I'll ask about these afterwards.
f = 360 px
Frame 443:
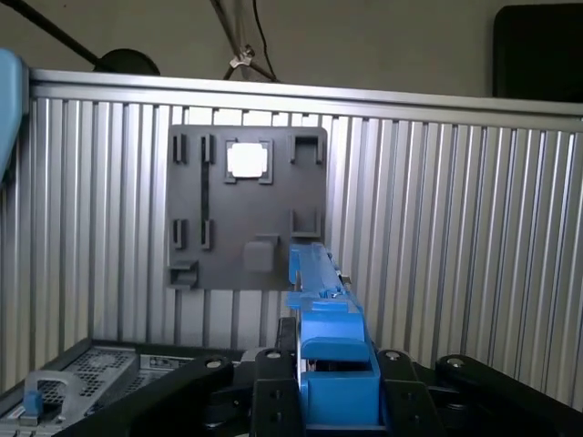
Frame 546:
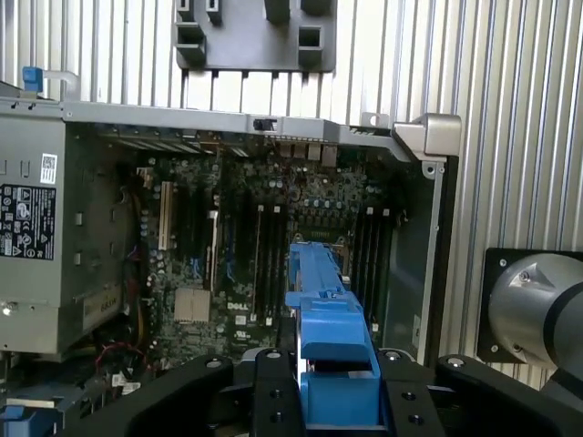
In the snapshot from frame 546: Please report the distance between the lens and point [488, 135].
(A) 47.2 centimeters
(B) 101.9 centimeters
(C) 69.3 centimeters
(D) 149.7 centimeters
A
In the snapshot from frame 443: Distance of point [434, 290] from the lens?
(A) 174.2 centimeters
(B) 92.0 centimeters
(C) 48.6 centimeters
C
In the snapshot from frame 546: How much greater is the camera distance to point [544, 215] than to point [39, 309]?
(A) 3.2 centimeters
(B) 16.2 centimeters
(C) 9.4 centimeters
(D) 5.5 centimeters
B
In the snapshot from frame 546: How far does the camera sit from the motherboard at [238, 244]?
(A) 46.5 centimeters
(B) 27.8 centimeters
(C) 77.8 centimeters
A
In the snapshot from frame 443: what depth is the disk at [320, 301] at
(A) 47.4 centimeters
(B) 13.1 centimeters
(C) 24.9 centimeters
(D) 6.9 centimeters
B
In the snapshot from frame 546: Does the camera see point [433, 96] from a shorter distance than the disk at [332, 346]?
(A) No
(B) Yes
A
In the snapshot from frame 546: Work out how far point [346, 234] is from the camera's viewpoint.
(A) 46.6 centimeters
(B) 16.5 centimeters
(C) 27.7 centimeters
A
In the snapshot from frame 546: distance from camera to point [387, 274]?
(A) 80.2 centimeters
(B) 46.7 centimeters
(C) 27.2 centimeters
B
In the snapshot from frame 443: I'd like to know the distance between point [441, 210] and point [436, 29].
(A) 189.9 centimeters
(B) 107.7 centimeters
B
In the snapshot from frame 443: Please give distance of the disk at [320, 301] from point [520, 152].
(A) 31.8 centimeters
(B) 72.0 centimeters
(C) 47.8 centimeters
C
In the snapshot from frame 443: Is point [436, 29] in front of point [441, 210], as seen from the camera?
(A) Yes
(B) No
B
